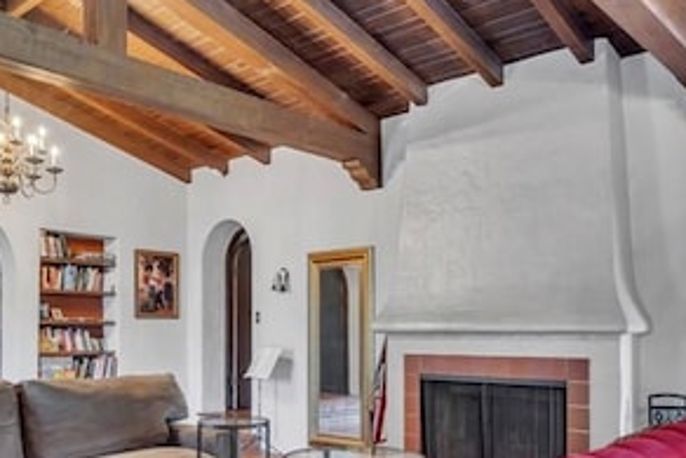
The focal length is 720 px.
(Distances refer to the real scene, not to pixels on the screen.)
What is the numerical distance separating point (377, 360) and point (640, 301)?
2.38m

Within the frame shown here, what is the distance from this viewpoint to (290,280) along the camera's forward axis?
708 centimetres

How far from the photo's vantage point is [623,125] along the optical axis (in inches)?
192

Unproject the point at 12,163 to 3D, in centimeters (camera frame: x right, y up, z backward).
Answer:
(-250, 47, -569)

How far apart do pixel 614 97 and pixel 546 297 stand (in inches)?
54.3

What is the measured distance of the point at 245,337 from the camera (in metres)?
9.61

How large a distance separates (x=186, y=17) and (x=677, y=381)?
4.15m

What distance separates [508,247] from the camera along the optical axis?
5.05m

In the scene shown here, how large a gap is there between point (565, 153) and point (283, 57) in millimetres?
2155

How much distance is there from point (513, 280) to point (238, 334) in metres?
5.33

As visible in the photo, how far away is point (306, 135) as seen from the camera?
18.3ft

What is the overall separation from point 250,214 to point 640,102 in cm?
403

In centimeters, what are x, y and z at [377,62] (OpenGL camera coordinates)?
(25, 117, -534)

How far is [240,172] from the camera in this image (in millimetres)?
7602

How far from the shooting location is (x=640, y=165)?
4804 mm

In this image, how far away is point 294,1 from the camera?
15.8 feet

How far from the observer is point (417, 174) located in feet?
18.5

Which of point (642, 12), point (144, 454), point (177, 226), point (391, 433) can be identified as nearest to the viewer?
point (642, 12)

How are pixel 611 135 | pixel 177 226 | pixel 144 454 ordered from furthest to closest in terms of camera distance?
pixel 177 226 > pixel 611 135 > pixel 144 454

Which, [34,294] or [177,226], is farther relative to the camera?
[177,226]

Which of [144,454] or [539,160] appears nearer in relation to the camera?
[144,454]

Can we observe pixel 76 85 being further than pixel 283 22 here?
No

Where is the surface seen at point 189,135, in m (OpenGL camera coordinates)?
(-1.52, 0.90, -7.41)
